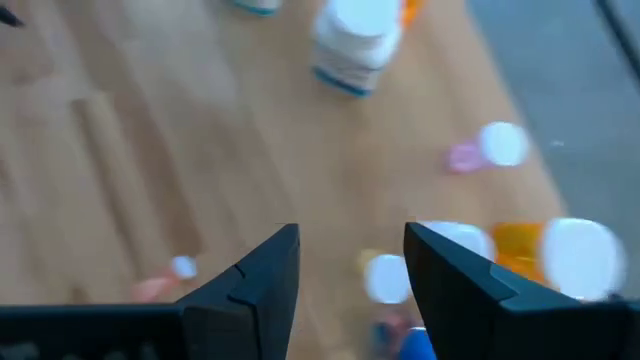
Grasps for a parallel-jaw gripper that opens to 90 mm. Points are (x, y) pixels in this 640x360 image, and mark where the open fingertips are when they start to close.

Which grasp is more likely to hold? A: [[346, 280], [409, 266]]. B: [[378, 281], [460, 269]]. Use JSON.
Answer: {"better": "A", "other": "finger_hits_object"}

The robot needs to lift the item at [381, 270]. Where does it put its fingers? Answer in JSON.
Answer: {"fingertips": [[348, 280], [405, 264]]}

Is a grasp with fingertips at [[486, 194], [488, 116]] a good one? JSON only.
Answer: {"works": true}

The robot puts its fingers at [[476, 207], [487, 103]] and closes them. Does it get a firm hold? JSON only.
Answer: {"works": true}

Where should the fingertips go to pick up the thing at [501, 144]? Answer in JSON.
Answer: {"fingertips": [[465, 120], [491, 186]]}

